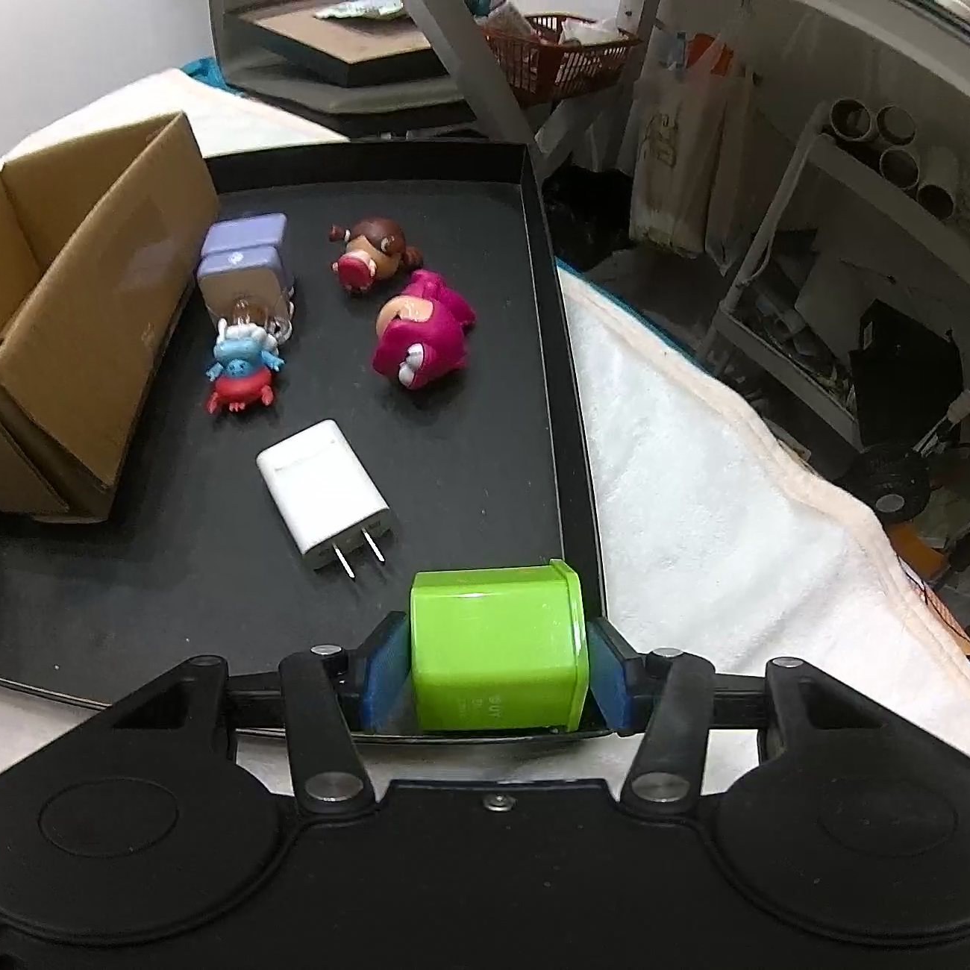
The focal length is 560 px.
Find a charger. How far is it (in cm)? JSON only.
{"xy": [331, 507], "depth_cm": 19.6}
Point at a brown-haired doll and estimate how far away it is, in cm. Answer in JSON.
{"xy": [377, 251], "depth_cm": 26.2}
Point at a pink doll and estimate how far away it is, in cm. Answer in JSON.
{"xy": [422, 324], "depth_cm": 22.3}
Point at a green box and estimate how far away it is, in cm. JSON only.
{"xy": [497, 638], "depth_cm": 13.4}
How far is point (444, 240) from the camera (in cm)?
30.5
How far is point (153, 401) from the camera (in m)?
0.231
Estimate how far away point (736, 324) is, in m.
0.580
